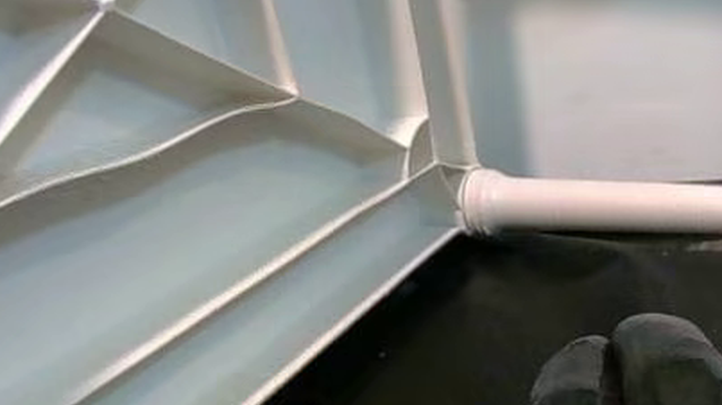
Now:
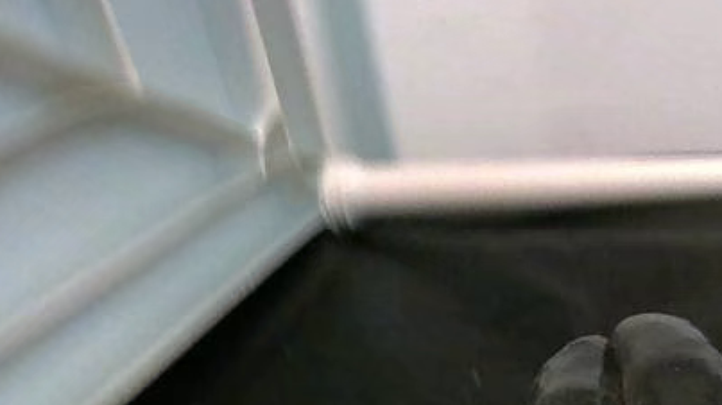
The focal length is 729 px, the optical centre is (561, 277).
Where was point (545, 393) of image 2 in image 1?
on the gripper
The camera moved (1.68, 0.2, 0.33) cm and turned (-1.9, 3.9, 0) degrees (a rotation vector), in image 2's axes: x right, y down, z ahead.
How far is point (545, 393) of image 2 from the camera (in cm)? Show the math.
In image 1: it moves with the camera, so can't triangulate
Depth by eye: about 7.6 cm
